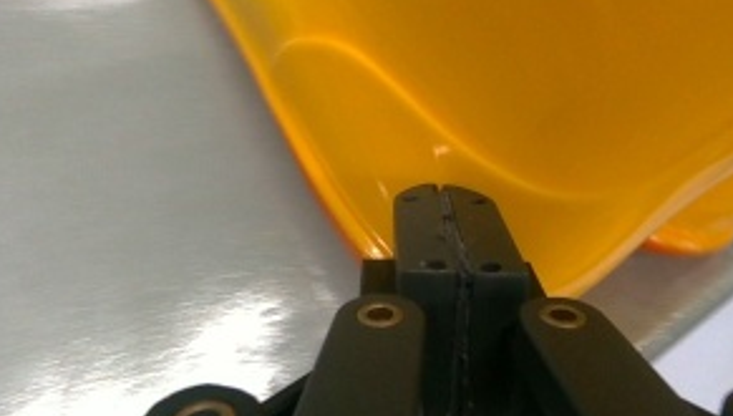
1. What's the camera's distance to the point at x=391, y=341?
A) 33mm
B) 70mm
B
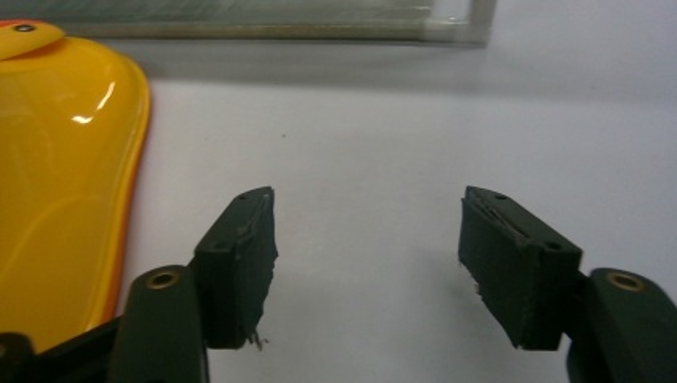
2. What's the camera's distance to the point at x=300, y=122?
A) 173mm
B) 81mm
A
